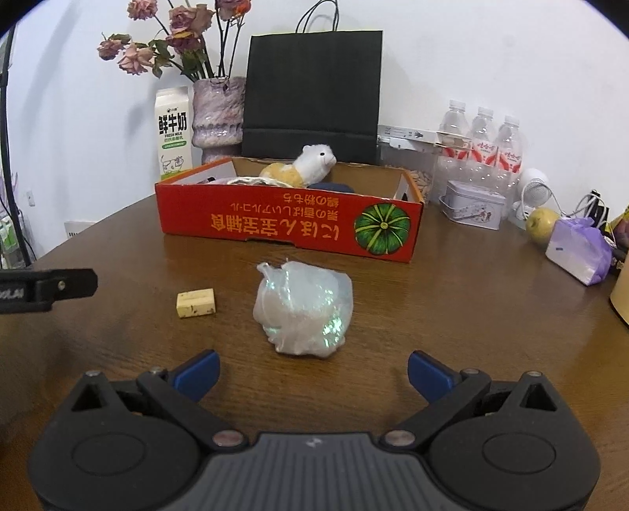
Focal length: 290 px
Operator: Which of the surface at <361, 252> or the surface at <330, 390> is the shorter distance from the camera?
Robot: the surface at <330, 390>
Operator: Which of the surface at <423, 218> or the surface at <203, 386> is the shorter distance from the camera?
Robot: the surface at <203, 386>
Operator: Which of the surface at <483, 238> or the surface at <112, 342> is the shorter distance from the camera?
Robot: the surface at <112, 342>
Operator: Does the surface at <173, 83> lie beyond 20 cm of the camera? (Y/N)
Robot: Y
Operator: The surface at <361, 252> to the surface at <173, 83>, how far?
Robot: 68.7 cm
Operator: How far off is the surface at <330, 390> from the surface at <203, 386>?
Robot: 8.4 cm
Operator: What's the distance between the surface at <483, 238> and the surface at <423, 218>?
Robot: 10.9 cm
